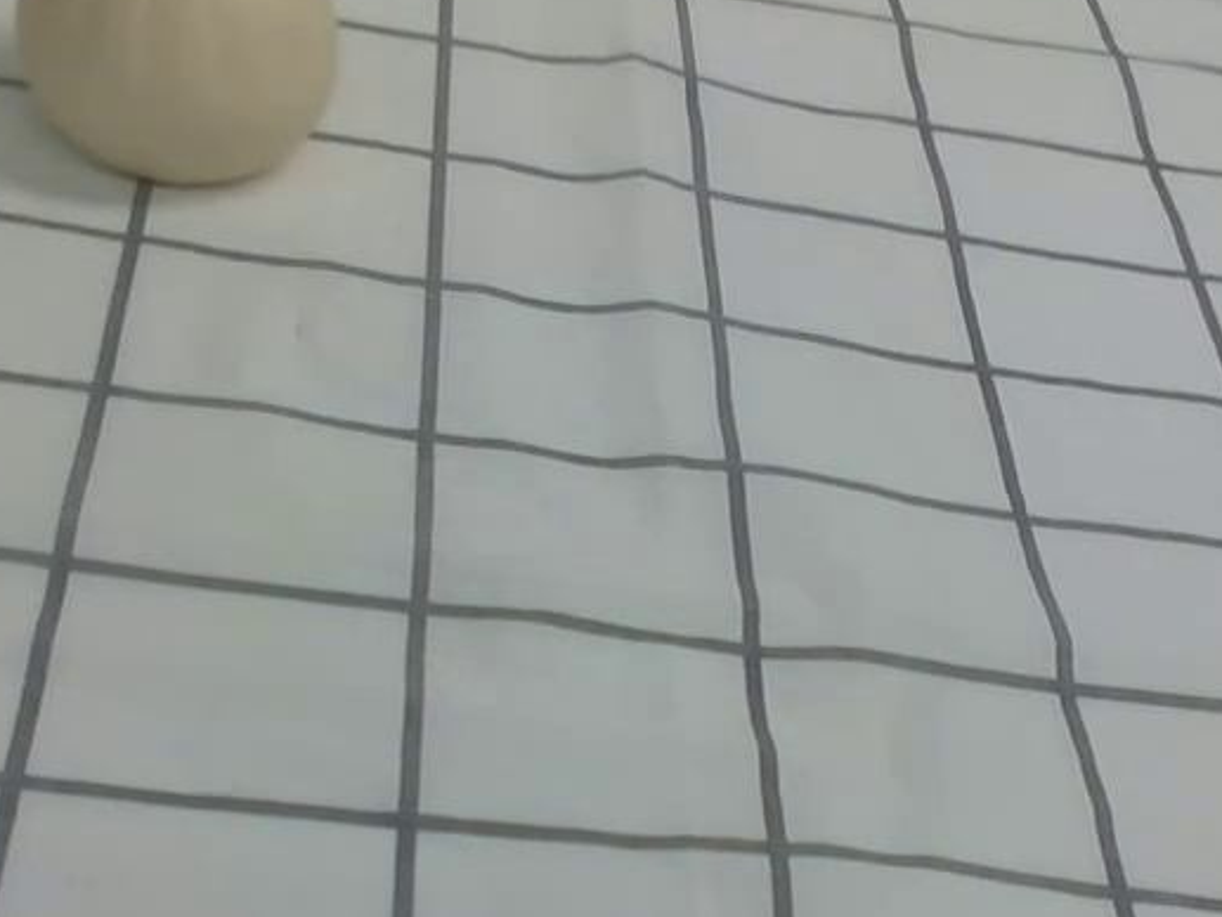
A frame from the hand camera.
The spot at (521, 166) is 0 cm above the table.
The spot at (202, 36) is 3 cm above the table.
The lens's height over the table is 20 cm.
